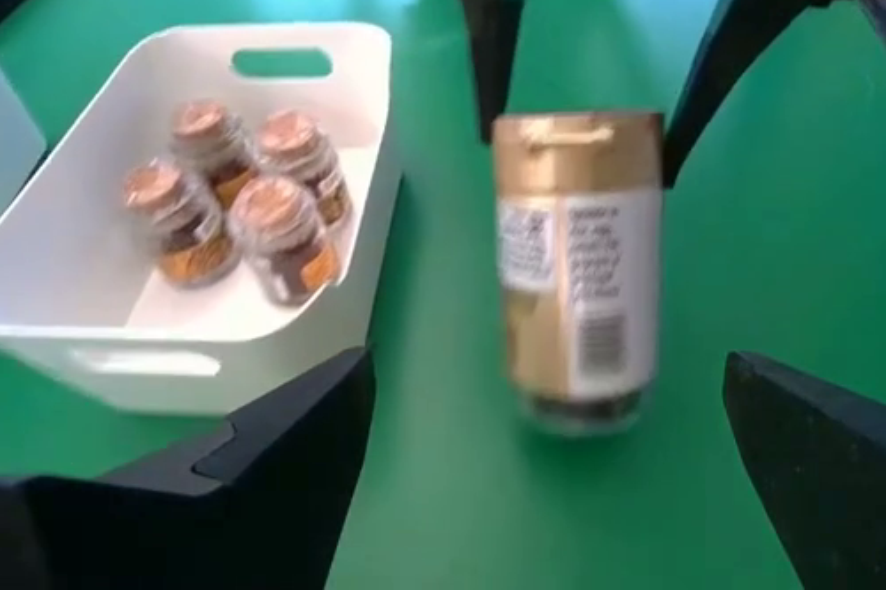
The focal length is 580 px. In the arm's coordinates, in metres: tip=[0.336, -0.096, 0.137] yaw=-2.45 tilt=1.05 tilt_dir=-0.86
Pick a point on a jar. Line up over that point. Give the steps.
Jar: pixel (169, 199)
Going straight down, the gripper lands at: (523, 566)
Offset right in the picture ≈ -0.157 m
Offset up in the picture ≈ 0.139 m
Picture right, in the arm's axes = (cos(yaw), sin(yaw)) = (cos(-2.45), sin(-2.45)) = (-0.770, -0.638)
Picture up, in the arm's axes = (-sin(yaw), cos(yaw)) = (0.638, -0.770)
Move = offset right · picture right + offset up · picture up = -0.157 · (-0.770, -0.638) + 0.139 · (0.638, -0.770) = (0.210, -0.007) m
Goal = tip + move = (0.336, -0.096) + (0.210, -0.007) = (0.546, -0.103) m
Length of the move = √(0.210² + (-0.007)²) = 0.210 m
Already lined up (within 0.02 m)? 0.210 ≥ 0.02, so no
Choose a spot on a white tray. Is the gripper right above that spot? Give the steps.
White tray: pixel (59, 295)
Going straight down, the gripper lands at: (523, 566)
Offset right in the picture ≈ -0.200 m
Offset up in the picture ≈ 0.098 m
Picture right, in the arm's axes = (cos(yaw), sin(yaw)) = (cos(-2.45), sin(-2.45)) = (-0.770, -0.638)
Picture up, in the arm's axes = (-sin(yaw), cos(yaw)) = (0.638, -0.770)
Move = offset right · picture right + offset up · picture up = -0.200 · (-0.770, -0.638) + 0.098 · (0.638, -0.770) = (0.217, 0.052) m
Goal = tip + move = (0.336, -0.096) + (0.217, 0.052) = (0.553, -0.044) m
Length of the move = √(0.217² + 0.052²) = 0.223 m
Lined up (within 0.02 m)? 0.223 ≥ 0.02, so no
